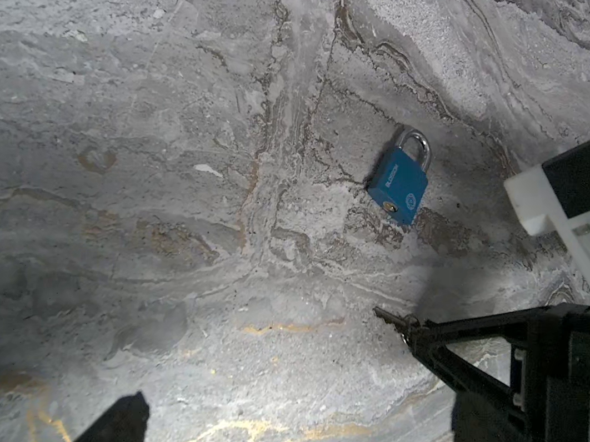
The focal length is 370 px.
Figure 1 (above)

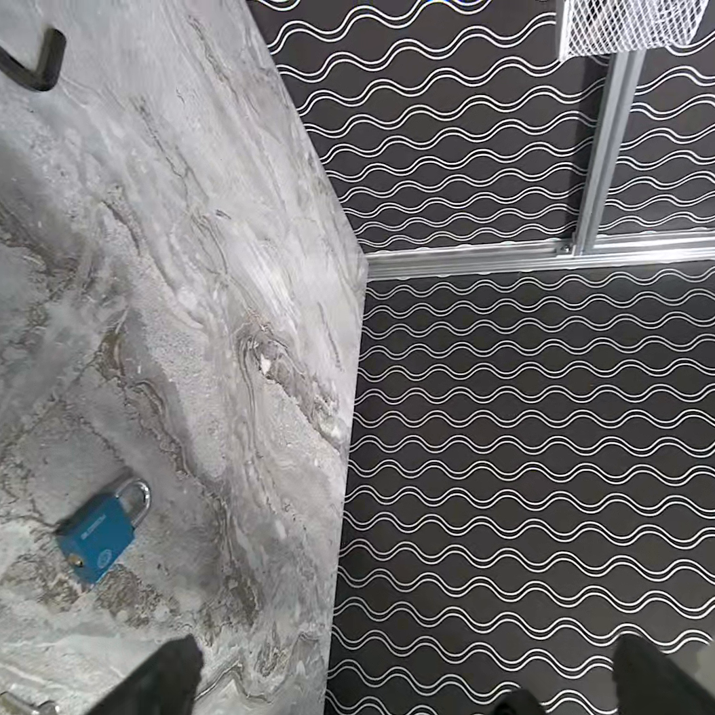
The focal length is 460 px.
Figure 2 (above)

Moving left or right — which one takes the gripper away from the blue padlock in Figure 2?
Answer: Right
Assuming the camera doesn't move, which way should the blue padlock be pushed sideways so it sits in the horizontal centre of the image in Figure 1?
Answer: Left
